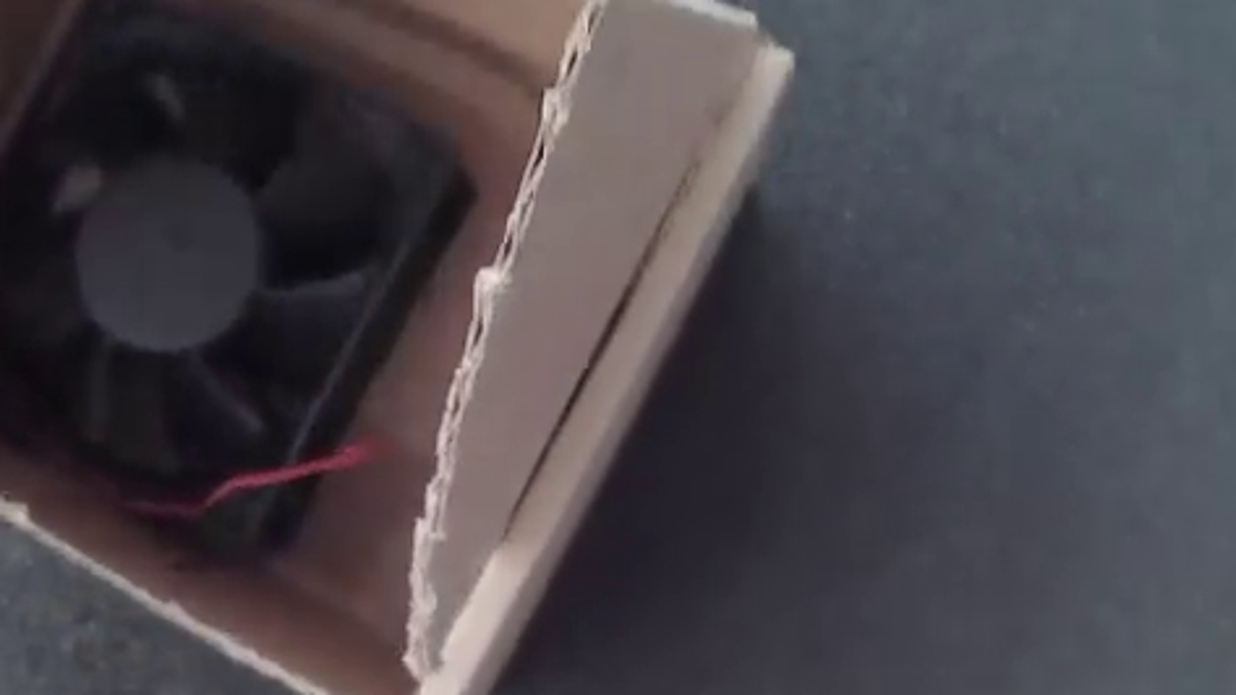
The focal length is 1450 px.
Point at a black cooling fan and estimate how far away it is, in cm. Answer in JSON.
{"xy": [207, 233], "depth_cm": 29.5}
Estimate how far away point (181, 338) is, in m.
0.298
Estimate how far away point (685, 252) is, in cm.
22.8
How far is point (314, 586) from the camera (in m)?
0.316
